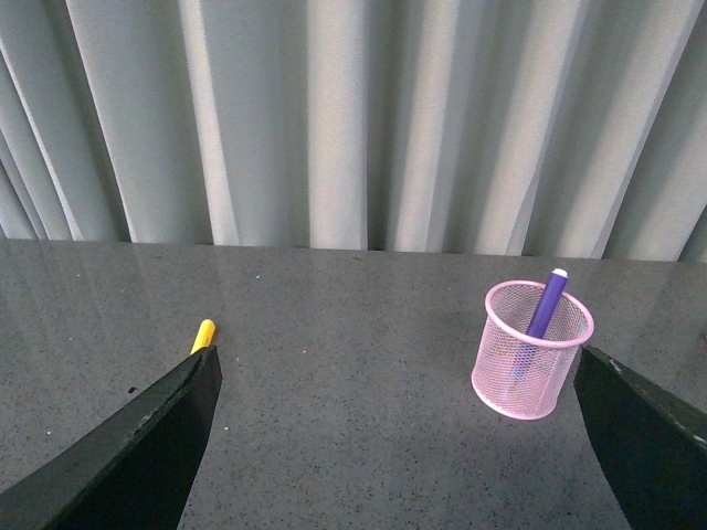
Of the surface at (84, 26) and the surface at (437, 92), the surface at (437, 92) is lower.
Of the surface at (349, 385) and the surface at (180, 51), the surface at (180, 51) is higher.
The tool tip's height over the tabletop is 24.7 cm.
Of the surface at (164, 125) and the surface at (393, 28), the surface at (164, 125) is lower.
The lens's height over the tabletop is 31.7 cm.
